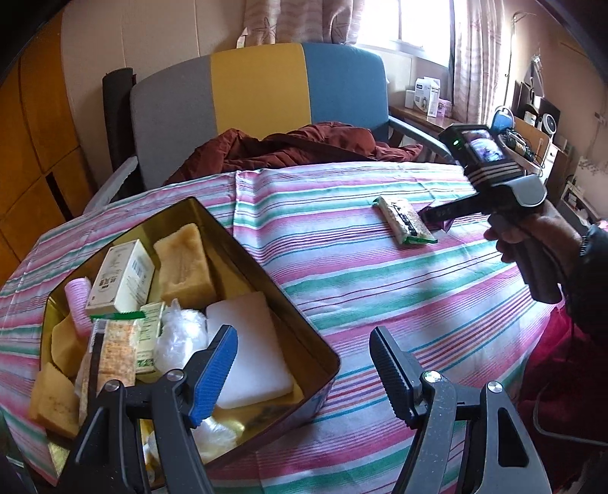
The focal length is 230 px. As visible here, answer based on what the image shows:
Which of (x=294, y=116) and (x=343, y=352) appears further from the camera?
(x=294, y=116)

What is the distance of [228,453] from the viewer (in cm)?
9.2

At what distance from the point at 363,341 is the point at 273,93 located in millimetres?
918

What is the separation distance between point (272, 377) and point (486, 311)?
240 millimetres

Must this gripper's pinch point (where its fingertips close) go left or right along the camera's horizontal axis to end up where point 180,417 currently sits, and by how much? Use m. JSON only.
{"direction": "left", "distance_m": 0.038}

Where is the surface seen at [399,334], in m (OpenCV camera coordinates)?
(0.089, 0.062, 0.194)

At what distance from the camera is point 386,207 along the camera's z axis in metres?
0.315

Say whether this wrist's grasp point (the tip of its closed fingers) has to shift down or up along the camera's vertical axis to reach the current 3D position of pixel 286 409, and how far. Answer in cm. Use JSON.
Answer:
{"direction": "down", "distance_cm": 7.2}

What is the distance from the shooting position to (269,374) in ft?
0.495

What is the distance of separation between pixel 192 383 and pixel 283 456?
0.115 m

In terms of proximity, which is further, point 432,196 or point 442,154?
point 442,154

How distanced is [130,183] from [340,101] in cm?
96.9

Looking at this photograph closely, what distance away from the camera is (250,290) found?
0.234 metres

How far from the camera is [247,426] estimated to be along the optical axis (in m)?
0.142

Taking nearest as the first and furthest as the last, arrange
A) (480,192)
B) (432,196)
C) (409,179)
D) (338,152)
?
(480,192) → (432,196) → (409,179) → (338,152)

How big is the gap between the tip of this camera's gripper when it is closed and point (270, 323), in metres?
0.060

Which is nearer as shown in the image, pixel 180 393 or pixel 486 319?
pixel 180 393

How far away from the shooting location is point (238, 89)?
68.1 cm

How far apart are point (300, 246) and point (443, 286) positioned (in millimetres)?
175

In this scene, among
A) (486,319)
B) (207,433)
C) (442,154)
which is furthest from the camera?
(442,154)

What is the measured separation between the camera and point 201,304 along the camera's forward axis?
7.71 inches

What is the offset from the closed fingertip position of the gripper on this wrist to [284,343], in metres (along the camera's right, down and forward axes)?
(-0.016, 0.031, 0.063)

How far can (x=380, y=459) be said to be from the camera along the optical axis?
0.121 meters

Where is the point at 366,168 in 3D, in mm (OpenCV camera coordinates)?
(129, -198, 433)

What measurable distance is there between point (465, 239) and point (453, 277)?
100 mm

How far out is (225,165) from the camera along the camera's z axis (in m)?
0.507

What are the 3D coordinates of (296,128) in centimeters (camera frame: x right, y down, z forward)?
(-2.3, -55.2, 81.9)
